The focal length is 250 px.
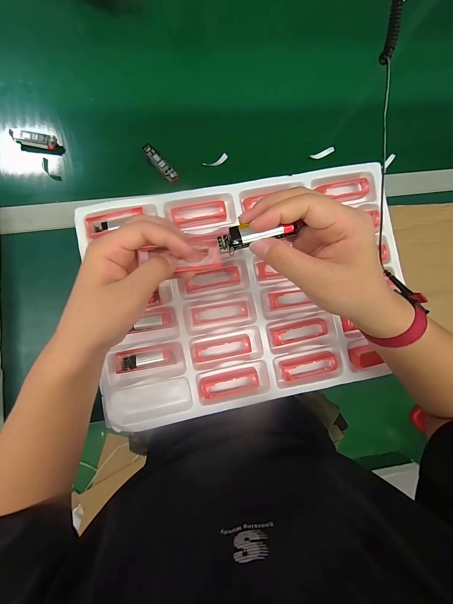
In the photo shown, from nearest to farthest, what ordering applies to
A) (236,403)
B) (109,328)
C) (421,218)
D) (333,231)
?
(333,231)
(109,328)
(236,403)
(421,218)

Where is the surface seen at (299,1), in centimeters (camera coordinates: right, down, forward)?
(12.5, -51.7, 43.8)

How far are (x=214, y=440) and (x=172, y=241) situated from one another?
298 millimetres

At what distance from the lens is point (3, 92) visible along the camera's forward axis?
68.2 cm

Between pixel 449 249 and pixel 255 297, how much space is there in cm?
37.2

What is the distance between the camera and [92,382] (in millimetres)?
263

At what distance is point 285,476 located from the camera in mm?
335

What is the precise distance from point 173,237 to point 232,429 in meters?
0.30

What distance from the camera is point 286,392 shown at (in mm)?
360

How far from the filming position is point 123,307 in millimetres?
206

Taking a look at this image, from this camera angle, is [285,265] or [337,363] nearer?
[285,265]

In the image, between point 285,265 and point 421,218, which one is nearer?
point 285,265

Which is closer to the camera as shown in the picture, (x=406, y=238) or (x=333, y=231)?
(x=333, y=231)

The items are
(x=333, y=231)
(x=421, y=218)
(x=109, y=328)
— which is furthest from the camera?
(x=421, y=218)

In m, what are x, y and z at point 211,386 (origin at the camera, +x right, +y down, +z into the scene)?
(-0.020, 0.115, 0.348)

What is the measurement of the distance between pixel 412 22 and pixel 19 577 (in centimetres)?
113.1

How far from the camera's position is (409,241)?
467 millimetres

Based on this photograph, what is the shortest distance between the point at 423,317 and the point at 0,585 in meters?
0.41

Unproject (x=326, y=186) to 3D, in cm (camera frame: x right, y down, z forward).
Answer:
(14.9, -17.2, 38.2)

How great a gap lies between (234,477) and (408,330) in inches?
11.18

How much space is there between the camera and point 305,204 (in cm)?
18.7

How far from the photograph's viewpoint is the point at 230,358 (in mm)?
367

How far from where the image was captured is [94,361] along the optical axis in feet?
0.78
